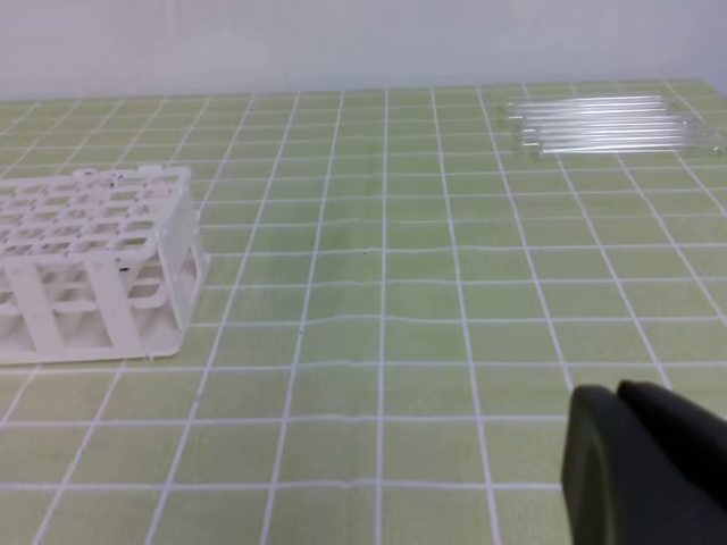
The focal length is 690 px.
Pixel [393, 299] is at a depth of 16in.
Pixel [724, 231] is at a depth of 18in.
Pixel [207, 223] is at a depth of 20in.
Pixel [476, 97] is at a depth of 28in.
